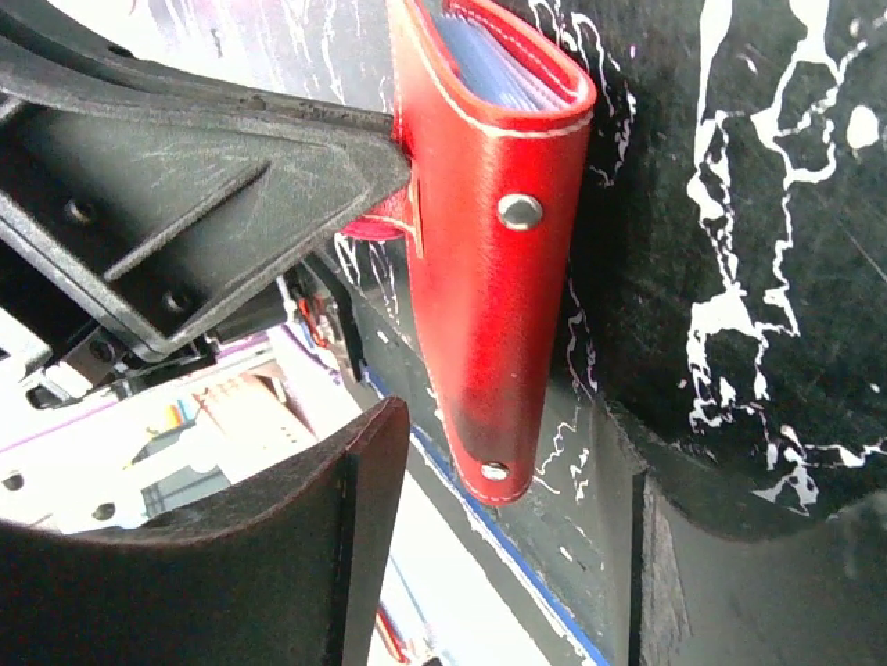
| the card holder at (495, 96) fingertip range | 7.9 centimeters. |
